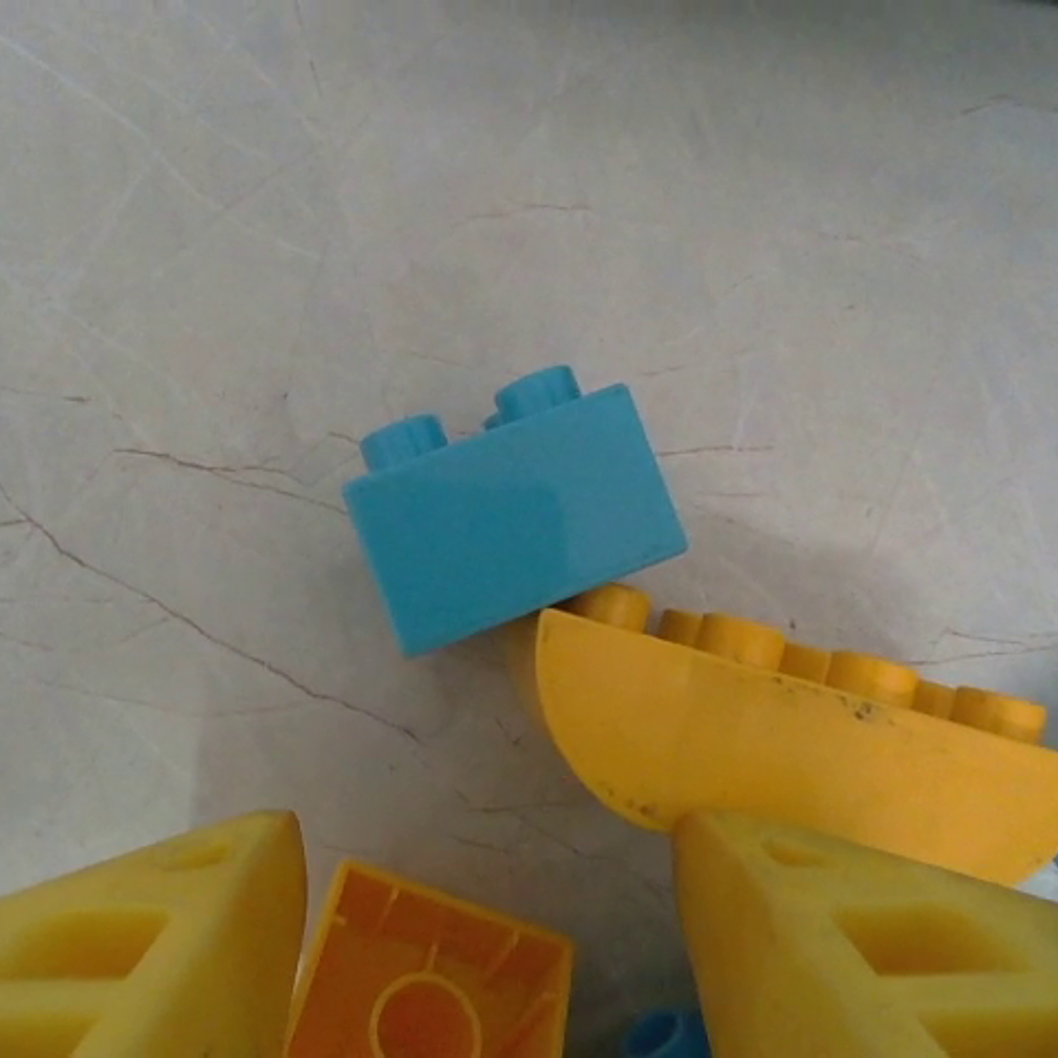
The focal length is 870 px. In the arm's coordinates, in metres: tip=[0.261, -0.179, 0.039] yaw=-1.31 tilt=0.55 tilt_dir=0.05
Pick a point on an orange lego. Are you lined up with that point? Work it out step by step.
Orange lego: pixel (435, 1003)
Going straight down, the gripper lands at: (470, 807)
Error right in the picture ~ -0.005 m
Error up in the picture ~ -0.023 m
Picture right, in the arm's axes = (cos(yaw), sin(yaw)) = (cos(-1.31), sin(-1.31)) = (0.258, -0.966)
Picture up, in the arm's axes = (-sin(yaw), cos(yaw)) = (0.966, 0.258)
Move = error right * picture right + error up * picture up = -0.005 * (0.258, -0.966) + (-0.023) * (0.966, 0.258) = (-0.024, -0.001) m
New position = tip + move = (0.261, -0.179) + (-0.024, -0.001) = (0.237, -0.180) m
Length of the move = sqrt((-0.024)**2 + (-0.001)**2) = 0.024 m
Lined up (within 0.02 m)? 0.024 >= 0.02, so no
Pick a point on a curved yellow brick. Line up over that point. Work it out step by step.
Curved yellow brick: pixel (810, 739)
Going straight down, the gripper lands at: (470, 807)
Error right in the picture ~ 0.032 m
Error up in the picture ~ 0.013 m
Picture right, in the arm's axes = (cos(yaw), sin(yaw)) = (cos(-1.31), sin(-1.31)) = (0.258, -0.966)
Picture up, in the arm's axes = (-sin(yaw), cos(yaw)) = (0.966, 0.258)
Move = error right * picture right + error up * picture up = 0.032 * (0.258, -0.966) + 0.013 * (0.966, 0.258) = (0.021, -0.028) m
New position = tip + move = (0.261, -0.179) + (0.021, -0.028) = (0.282, -0.207) m
Length of the move = sqrt(0.021**2 + (-0.028)**2) = 0.035 m
Lined up before the move (within 0.02 m)? 0.035 >= 0.02, so no
